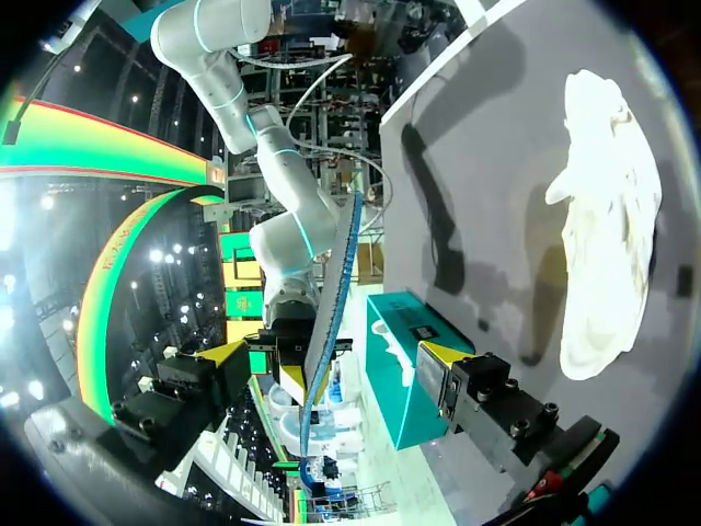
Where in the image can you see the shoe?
(607,218)

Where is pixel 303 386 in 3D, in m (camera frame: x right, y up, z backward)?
(-0.031, -0.098, -0.164)

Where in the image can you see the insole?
(334, 296)

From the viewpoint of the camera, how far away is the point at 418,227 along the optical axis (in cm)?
62.6

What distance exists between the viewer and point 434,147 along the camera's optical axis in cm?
48.2

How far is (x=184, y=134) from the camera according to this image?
13.563ft

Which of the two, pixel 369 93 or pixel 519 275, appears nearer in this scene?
pixel 519 275

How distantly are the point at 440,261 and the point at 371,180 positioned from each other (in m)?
2.601

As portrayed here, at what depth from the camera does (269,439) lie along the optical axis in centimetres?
579.1

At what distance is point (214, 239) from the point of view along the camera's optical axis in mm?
6197

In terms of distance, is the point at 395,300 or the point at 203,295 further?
the point at 203,295

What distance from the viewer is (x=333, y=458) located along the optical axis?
492.7 cm

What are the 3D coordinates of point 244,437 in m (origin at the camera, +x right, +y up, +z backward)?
(-3.360, -5.970, -5.690)

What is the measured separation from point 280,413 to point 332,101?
7.047 meters

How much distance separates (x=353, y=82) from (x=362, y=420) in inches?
285.43

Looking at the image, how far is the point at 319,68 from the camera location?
191.4 centimetres

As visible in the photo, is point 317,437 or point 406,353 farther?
point 317,437

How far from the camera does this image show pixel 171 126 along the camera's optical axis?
11.753 ft

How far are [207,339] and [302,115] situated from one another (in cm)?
659.5
